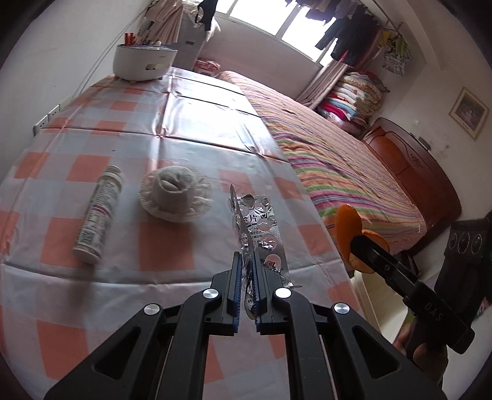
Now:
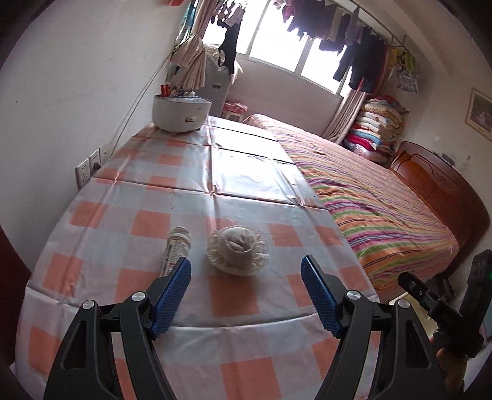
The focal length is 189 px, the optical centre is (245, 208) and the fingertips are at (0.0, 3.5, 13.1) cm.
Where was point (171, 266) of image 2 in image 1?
[95, 208]
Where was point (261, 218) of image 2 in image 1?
[211, 163]
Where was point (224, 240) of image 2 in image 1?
[157, 179]
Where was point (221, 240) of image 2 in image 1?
[155, 180]
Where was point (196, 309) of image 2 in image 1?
[122, 261]
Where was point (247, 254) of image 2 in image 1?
[181, 195]
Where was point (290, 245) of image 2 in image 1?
[241, 193]
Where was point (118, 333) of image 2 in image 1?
[36, 292]
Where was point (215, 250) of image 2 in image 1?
[149, 192]
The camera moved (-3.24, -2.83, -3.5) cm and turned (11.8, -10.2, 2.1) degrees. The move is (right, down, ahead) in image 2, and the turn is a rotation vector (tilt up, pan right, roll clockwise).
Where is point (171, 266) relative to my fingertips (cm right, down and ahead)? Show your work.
Match in image 1: (95, 208)
Lens distortion: too large to triangulate
Depth ≈ 18.6 cm
Right of the camera ≈ -8.1 cm
Down from the camera ≈ 6.2 cm
From the fingertips = (right, down, depth) - fingertips = (-8.1, 6.2, 18.6) - (0.0, 3.5, 13.1) = (-8.1, 2.7, 5.5) cm
Between the fingers? no
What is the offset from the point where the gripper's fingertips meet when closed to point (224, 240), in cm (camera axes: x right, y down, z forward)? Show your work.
Match in image 1: (157, 179)
Lens distortion: too large to triangulate
Depth ≈ 23.1 cm
Right of the camera = (x - centre x) × depth / focal length = (224 - 245) × 23.1 / 189 = -2.6 cm
Down from the camera = (y - centre y) × depth / focal length = (240 - 208) × 23.1 / 189 = 3.9 cm
From the fingertips = (right, down, depth) - fingertips = (-2.6, 3.9, 23.1) - (0.0, 3.5, 13.1) = (-2.6, 0.4, 10.0) cm
Between the fingers? no
